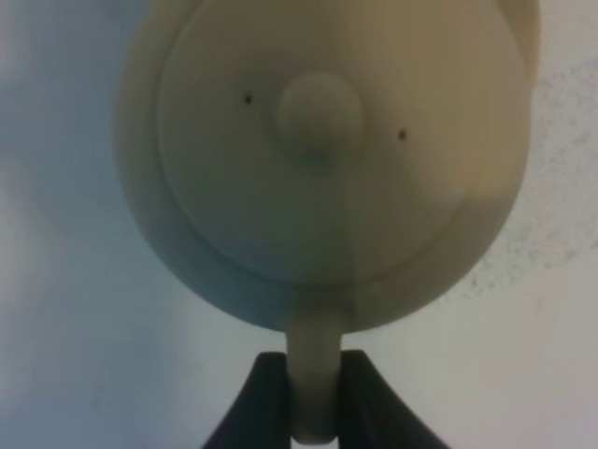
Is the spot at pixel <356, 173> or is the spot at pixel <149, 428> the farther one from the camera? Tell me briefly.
The spot at pixel <149, 428> is further away.

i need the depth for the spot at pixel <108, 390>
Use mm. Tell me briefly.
Depth: 214 mm.

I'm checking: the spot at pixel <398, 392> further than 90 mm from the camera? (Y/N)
Y

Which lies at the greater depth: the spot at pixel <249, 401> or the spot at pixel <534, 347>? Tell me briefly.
The spot at pixel <534, 347> sits farther back.

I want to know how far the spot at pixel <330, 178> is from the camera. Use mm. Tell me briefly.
Somewhere near 99 mm.

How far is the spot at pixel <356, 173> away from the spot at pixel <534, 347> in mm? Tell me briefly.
~135 mm

